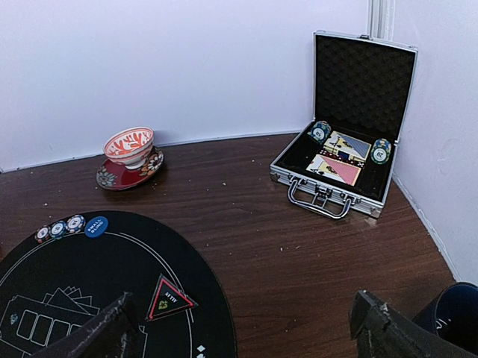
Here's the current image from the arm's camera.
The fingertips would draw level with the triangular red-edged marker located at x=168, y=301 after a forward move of 5.3 in.
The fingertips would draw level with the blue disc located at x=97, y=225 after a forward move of 10.2 in.
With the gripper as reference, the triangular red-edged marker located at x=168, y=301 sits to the left.
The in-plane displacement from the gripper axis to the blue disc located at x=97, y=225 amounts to 10.2 in to the left and 5.8 in down.
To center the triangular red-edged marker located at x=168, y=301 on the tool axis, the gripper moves 3.8 in to the left and 6.7 in down.
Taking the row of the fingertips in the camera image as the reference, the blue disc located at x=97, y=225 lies above it.
